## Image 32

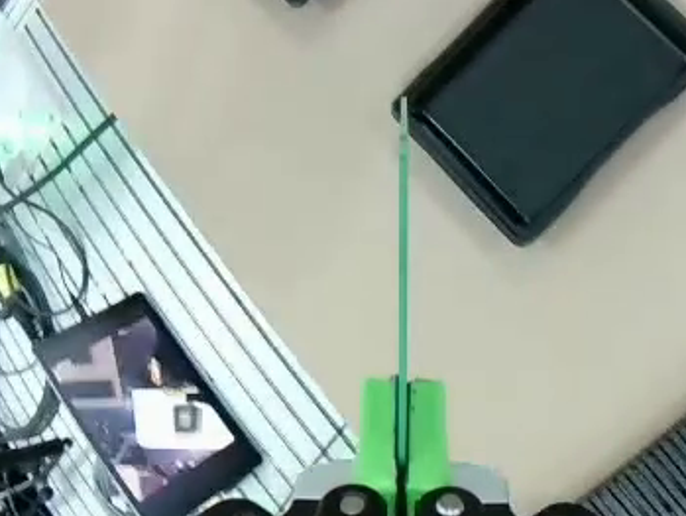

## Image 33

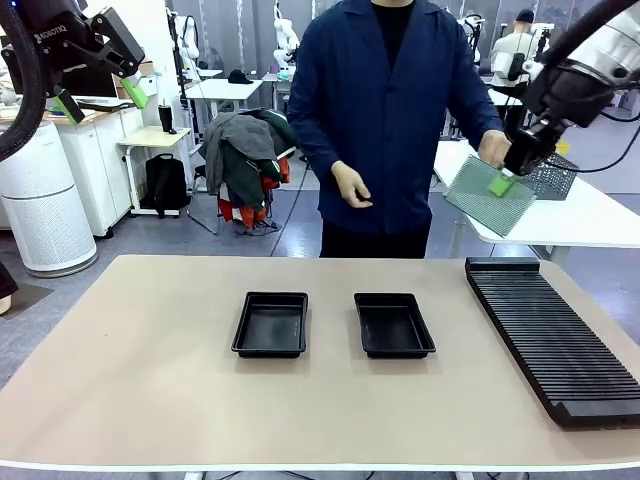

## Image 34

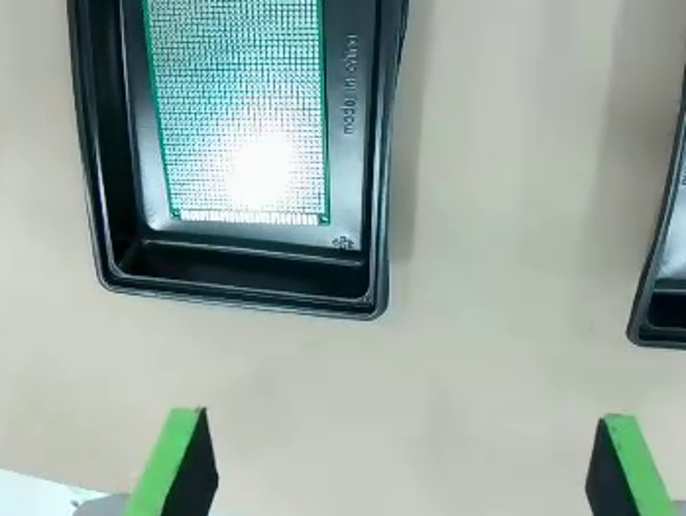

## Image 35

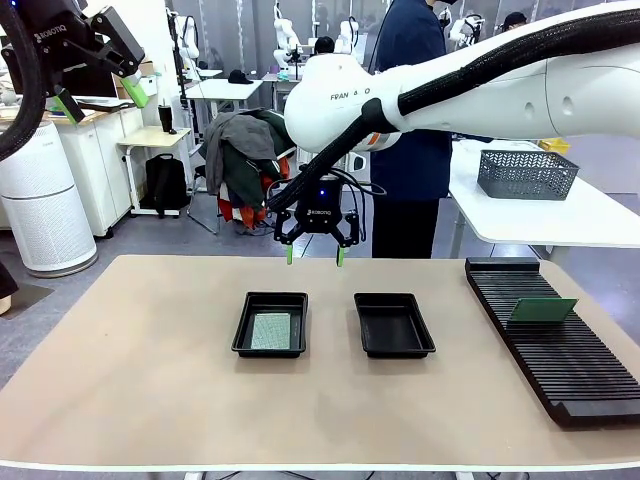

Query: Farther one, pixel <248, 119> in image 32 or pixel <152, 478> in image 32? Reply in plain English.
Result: Of pixel <248, 119> in image 32 and pixel <152, 478> in image 32, the one farther from the camera is pixel <152, 478> in image 32.
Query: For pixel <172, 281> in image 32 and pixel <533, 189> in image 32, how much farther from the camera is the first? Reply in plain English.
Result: Measured from the camera, pixel <172, 281> in image 32 sits behind pixel <533, 189> in image 32 by 30.2 centimetres.
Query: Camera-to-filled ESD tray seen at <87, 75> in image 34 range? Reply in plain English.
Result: Along the camera's viewing axis, the filled ESD tray seen at <87, 75> in image 34 is 28.0 centimetres out.
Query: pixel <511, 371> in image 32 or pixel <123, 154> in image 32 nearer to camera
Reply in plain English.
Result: Comparing pixel <511, 371> in image 32 and pixel <123, 154> in image 32, the smaller distance from the camera belongs to pixel <511, 371> in image 32.
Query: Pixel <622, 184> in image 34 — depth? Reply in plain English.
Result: As far as I can tell, pixel <622, 184> in image 34 is 29.8 centimetres from the camera.
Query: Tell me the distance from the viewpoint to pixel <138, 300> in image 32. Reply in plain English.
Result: The range from the camera to pixel <138, 300> in image 32 is 79.1 centimetres.
